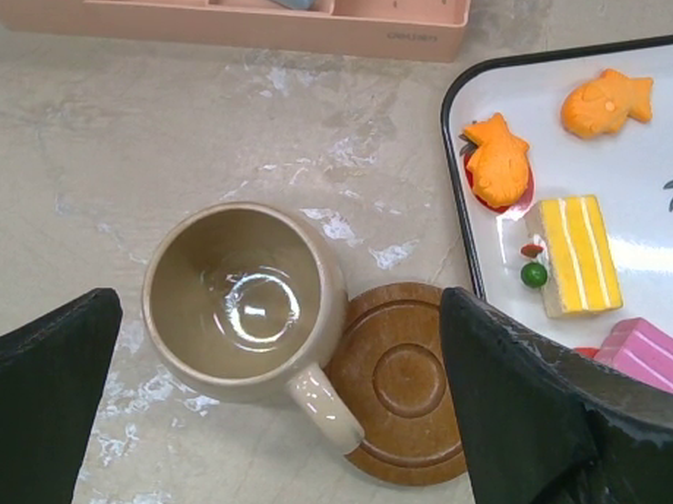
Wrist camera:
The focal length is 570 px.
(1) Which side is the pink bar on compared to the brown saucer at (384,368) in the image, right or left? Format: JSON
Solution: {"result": "right"}
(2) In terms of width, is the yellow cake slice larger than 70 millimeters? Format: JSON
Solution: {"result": false}
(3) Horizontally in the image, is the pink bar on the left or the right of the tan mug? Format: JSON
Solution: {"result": "right"}
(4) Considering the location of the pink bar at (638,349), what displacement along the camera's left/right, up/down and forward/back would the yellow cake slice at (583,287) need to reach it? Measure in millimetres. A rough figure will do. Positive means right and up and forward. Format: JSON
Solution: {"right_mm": 24, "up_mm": -31, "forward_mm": -12}
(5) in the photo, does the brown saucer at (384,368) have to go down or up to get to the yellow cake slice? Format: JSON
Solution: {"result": "up"}
